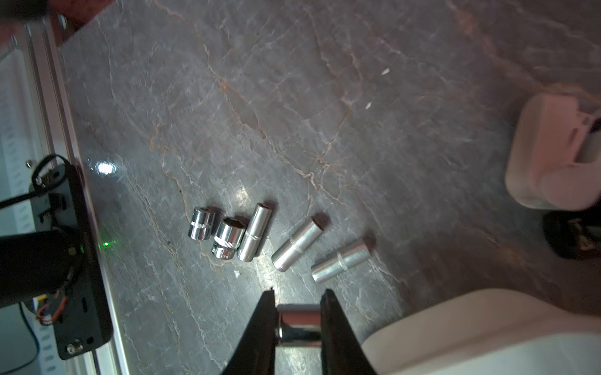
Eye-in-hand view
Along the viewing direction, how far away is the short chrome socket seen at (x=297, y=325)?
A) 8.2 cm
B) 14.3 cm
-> A) 8.2 cm
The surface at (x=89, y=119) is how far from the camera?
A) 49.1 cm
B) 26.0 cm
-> B) 26.0 cm
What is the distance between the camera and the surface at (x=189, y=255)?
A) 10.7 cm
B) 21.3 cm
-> B) 21.3 cm
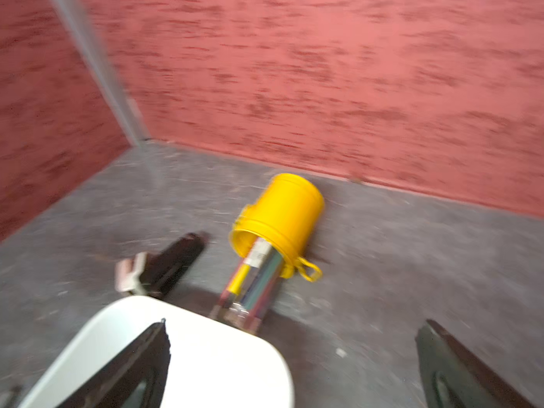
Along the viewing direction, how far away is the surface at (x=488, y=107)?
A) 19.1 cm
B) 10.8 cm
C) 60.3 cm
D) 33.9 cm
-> D) 33.9 cm
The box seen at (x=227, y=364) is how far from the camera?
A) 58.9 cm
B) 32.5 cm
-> B) 32.5 cm
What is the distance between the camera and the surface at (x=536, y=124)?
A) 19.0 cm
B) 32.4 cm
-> B) 32.4 cm
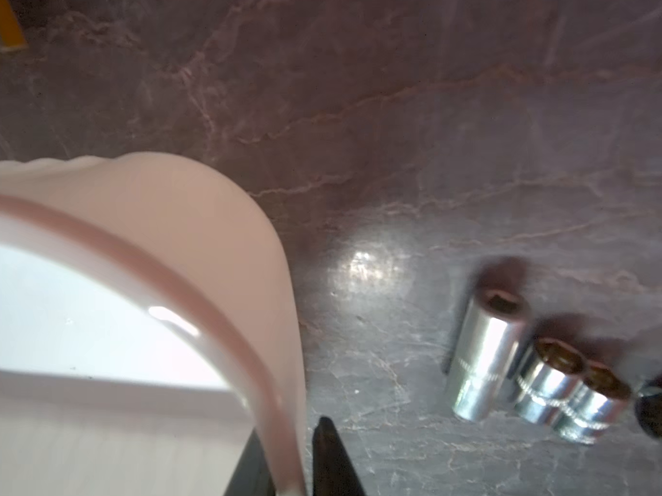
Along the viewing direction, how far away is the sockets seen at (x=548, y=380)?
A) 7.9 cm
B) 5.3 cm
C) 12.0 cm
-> C) 12.0 cm
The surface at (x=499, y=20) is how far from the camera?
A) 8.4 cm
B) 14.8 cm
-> A) 8.4 cm
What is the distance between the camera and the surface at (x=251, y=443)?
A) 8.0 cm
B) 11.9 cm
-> A) 8.0 cm
